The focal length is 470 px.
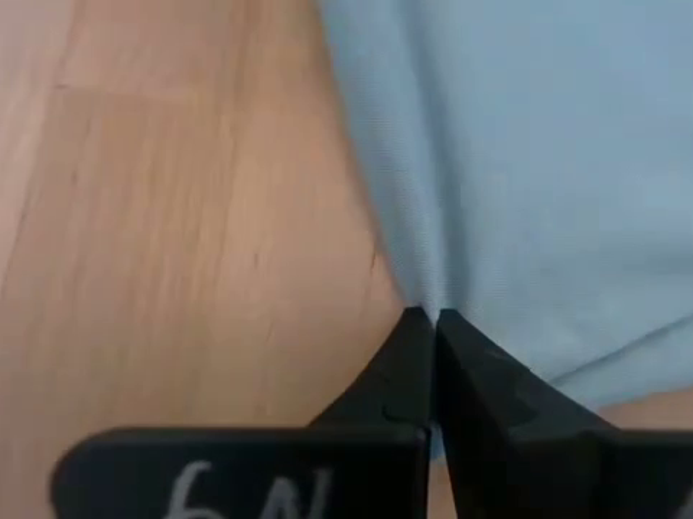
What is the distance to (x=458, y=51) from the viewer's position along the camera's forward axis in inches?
4.85

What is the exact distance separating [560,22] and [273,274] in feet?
0.346

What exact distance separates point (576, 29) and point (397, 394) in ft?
0.387

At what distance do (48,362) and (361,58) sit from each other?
0.338 feet

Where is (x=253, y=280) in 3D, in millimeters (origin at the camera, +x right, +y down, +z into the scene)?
(-21, 5, 112)

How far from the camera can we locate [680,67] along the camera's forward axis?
125mm

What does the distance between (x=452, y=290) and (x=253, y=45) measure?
81mm

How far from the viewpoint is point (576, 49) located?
125 mm

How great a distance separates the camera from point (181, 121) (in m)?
0.119

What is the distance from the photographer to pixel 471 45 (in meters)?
0.124

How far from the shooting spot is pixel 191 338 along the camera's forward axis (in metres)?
0.109

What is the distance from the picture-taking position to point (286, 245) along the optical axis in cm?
11.4

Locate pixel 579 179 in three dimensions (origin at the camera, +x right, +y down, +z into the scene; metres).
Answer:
(0.062, -0.021, 0.118)

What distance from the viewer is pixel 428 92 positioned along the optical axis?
12.2cm

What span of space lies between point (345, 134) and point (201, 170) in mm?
36

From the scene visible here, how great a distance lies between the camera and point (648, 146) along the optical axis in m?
0.121

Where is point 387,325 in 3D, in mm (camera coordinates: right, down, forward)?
(10, 16, 111)

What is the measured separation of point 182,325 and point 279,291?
23mm
